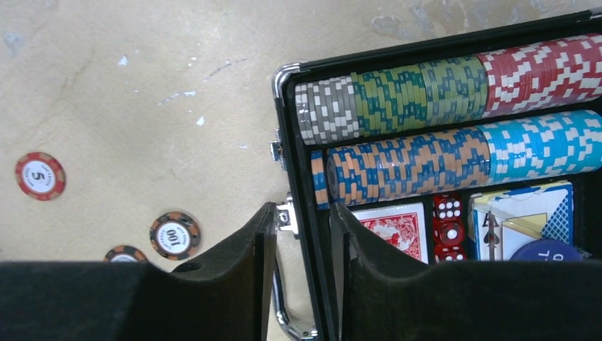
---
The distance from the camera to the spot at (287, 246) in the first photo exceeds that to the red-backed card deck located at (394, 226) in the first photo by 35 millimetres.
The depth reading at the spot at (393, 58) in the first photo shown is 188 millimetres.
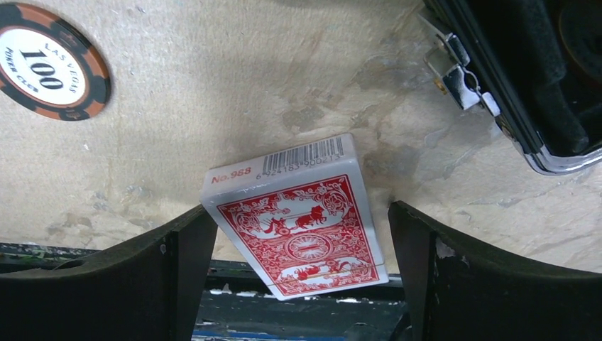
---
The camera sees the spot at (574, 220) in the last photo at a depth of 162 millimetres.
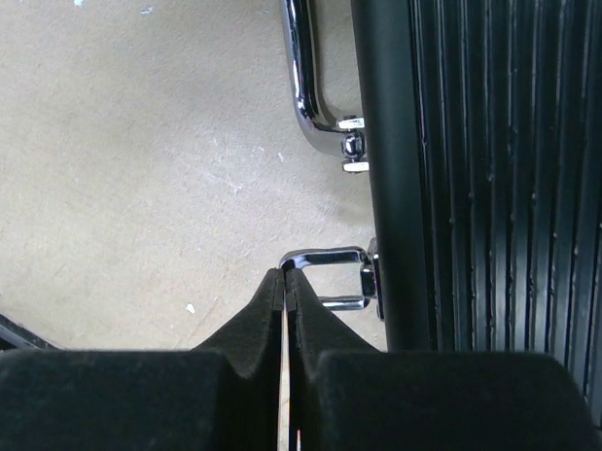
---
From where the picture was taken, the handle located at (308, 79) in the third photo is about 169 millimetres away.
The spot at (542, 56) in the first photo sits 171 millimetres from the camera.
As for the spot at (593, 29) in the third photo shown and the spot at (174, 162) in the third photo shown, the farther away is the spot at (174, 162) in the third photo shown.
